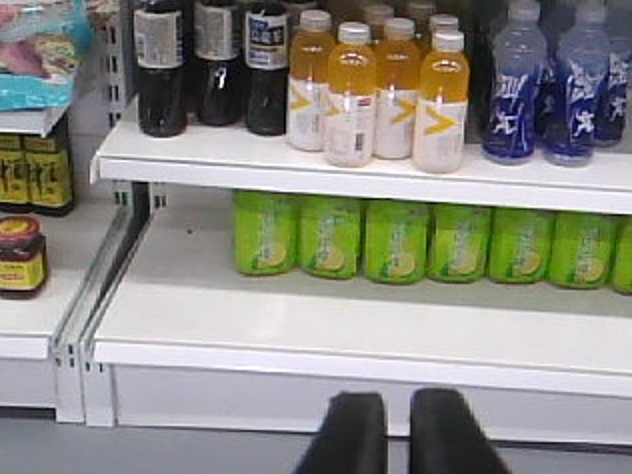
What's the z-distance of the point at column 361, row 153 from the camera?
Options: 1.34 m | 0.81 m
1.34 m
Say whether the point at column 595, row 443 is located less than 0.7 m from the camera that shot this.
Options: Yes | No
No
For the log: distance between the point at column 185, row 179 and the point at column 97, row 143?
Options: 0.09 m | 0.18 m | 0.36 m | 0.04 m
0.36 m
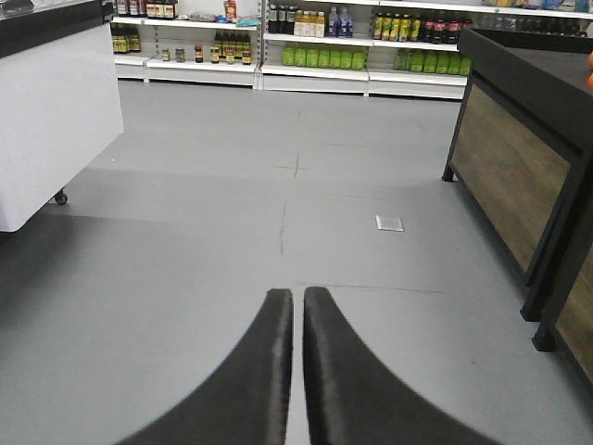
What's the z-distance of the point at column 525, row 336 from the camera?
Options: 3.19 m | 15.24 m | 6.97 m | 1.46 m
1.46 m
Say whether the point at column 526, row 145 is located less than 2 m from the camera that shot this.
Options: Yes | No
Yes
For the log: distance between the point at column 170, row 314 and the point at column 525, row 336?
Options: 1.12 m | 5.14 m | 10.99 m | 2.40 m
1.12 m
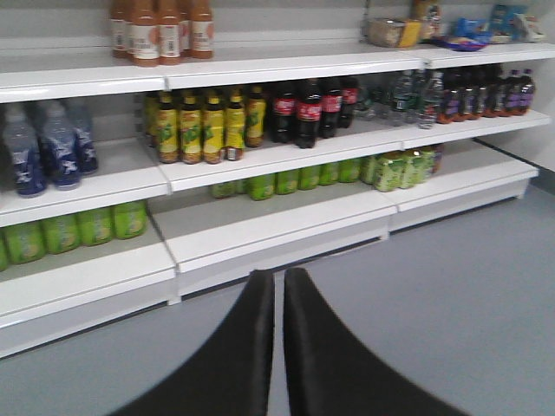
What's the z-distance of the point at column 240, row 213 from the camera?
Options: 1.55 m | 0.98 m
1.55 m
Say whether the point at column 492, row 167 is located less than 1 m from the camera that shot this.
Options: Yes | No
No
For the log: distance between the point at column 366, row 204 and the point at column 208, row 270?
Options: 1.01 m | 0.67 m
0.67 m
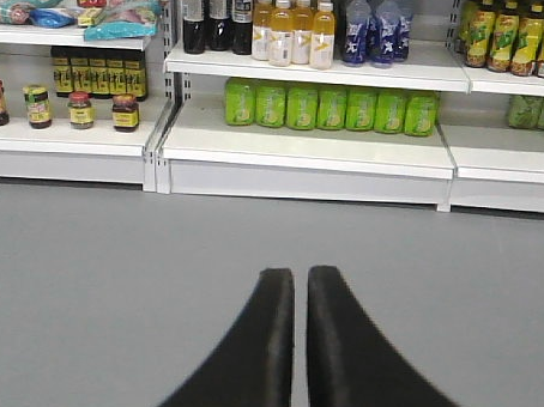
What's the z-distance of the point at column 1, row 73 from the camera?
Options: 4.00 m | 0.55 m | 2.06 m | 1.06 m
2.06 m
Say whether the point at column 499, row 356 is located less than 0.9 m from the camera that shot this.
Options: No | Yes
No
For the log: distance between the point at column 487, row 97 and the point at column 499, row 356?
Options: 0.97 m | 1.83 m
0.97 m
